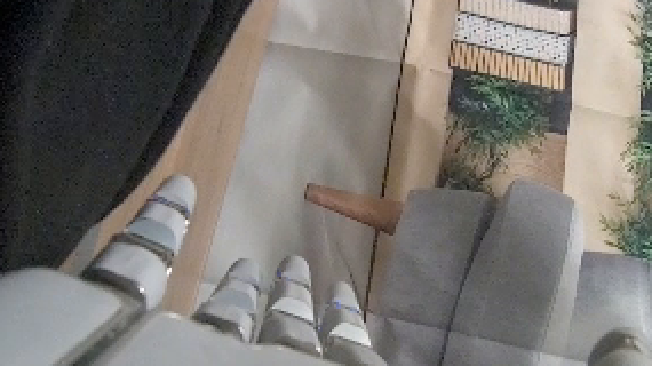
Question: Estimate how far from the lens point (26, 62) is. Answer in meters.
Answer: 0.072 m

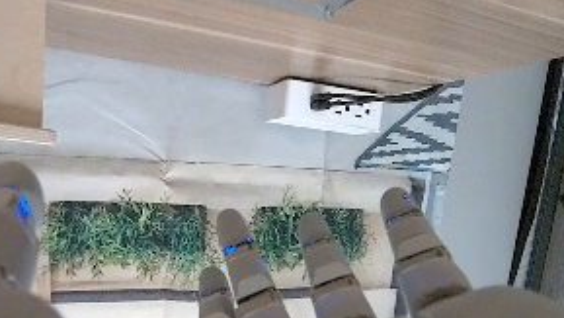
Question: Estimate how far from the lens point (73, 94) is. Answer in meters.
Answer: 0.532 m

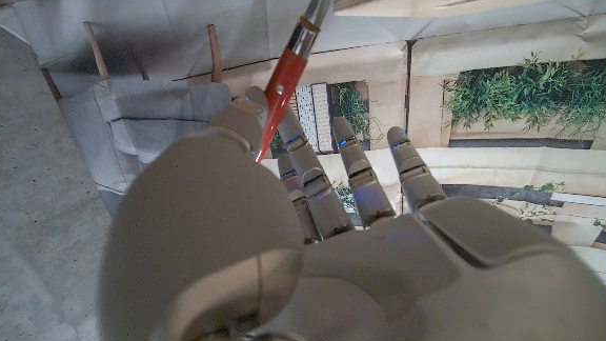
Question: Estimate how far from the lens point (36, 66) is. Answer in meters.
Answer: 0.629 m

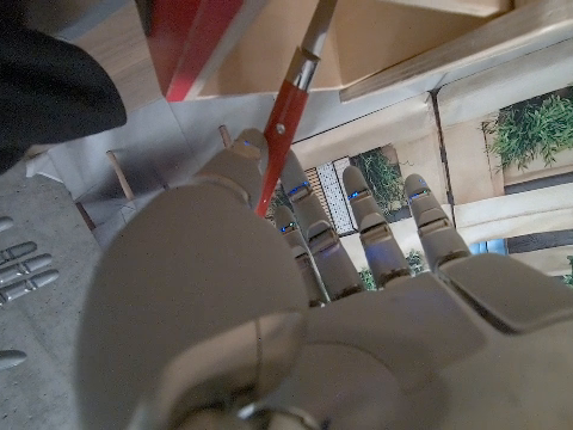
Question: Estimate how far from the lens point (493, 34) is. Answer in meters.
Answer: 0.098 m

